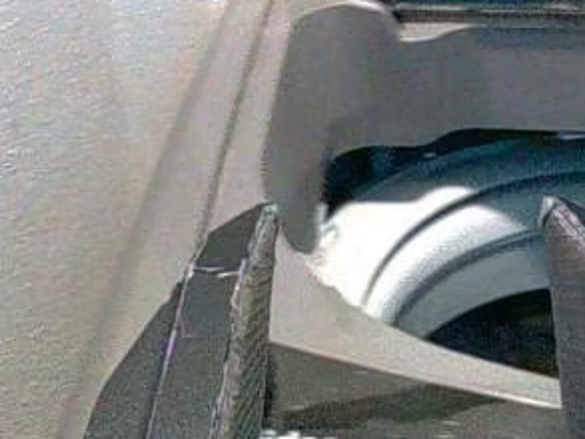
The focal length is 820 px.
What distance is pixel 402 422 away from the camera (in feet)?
0.641

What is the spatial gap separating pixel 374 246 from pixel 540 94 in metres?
0.128

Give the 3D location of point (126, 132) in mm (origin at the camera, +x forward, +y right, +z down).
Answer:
(714, -147, -78)

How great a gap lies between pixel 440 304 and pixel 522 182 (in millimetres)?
95

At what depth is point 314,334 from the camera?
0.714 feet

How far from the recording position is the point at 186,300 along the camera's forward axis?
87mm

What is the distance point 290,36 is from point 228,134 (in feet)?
0.339

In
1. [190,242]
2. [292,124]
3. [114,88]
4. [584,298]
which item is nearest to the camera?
[584,298]

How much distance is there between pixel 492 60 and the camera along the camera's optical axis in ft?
1.440

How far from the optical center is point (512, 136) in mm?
504

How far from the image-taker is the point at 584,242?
3.68 inches

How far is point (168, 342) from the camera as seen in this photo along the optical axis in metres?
0.082

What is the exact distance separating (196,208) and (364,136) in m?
0.202

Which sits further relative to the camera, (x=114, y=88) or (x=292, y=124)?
(x=114, y=88)

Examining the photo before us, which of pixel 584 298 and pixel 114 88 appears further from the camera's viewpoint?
pixel 114 88

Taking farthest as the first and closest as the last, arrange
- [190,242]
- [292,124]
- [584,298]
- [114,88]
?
1. [114,88]
2. [292,124]
3. [190,242]
4. [584,298]

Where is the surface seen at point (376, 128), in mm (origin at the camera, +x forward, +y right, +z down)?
(445, 46, -51)

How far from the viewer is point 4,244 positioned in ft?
1.555

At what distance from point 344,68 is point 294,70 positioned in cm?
5.1

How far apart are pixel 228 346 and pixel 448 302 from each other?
46.6cm

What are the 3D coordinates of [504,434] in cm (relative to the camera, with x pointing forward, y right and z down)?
(19.1, 4.9, 4.9)

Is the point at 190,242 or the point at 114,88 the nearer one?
the point at 190,242

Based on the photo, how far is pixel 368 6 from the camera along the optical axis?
41.0 cm
